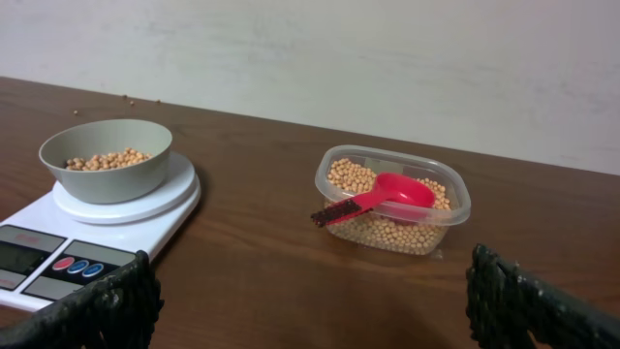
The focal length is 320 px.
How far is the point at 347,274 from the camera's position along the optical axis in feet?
1.016

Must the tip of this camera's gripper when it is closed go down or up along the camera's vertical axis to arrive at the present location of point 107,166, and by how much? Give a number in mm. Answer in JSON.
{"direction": "up", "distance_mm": 42}

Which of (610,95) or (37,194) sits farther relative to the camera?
(610,95)

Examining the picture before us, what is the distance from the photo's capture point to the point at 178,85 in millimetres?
634

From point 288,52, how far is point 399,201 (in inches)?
14.47

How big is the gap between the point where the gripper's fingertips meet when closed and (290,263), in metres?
0.229

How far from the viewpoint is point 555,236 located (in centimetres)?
38.4

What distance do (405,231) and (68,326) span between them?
298 millimetres

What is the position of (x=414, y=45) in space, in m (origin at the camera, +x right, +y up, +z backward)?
(0.181, 0.215, -0.529)

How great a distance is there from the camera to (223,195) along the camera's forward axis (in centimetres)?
40.4

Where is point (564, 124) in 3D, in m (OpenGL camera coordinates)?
(0.453, 0.085, -0.547)

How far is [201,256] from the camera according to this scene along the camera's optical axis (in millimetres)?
315

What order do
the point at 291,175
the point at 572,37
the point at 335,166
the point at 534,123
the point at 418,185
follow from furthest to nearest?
the point at 534,123 → the point at 572,37 → the point at 291,175 → the point at 335,166 → the point at 418,185

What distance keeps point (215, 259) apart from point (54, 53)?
0.637 meters

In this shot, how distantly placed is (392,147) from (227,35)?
14.41 inches

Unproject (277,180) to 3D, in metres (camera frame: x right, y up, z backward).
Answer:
(-0.041, -0.011, -0.441)

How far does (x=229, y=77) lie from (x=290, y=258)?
1.366 ft

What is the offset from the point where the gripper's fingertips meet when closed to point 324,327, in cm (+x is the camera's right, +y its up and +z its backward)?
(1.4, -9.4, -16.6)

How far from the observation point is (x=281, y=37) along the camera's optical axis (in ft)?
1.824

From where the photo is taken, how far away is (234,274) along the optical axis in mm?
299

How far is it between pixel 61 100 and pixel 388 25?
65.9 cm

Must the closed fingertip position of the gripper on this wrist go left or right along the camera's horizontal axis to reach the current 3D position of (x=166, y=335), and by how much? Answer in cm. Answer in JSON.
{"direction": "left", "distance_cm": 11.0}

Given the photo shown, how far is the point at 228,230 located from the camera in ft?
1.147

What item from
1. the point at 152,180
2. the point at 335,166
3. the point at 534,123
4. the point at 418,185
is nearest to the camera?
the point at 152,180

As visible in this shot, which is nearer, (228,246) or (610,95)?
(228,246)

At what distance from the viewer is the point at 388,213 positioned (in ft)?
0.973
